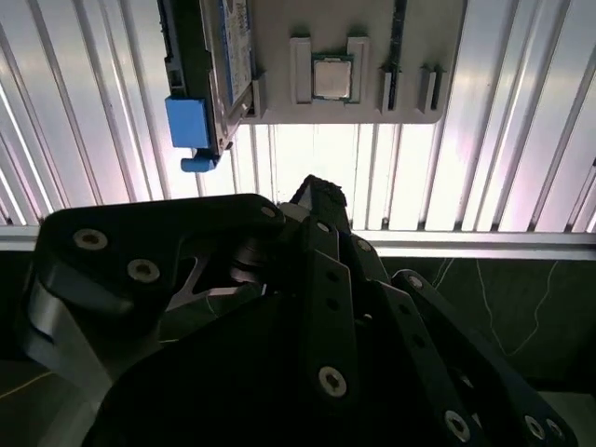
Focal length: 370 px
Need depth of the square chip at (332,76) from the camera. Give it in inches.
12.4 in, roughly.
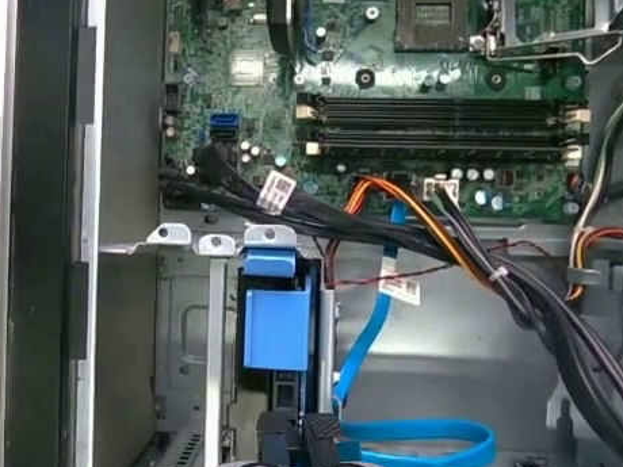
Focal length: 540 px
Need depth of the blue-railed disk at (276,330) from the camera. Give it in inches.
7.0 in, roughly.
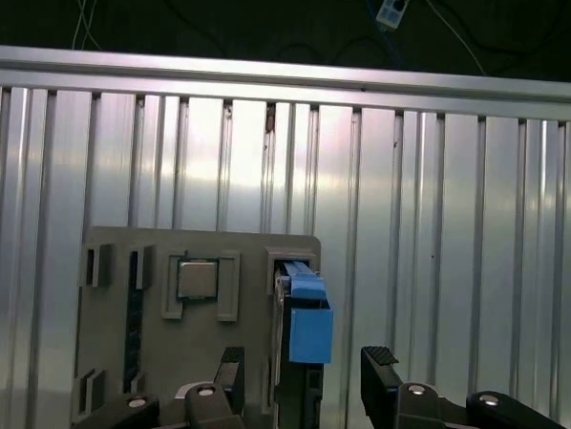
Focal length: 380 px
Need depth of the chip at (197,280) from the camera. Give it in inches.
12.7 in, roughly.
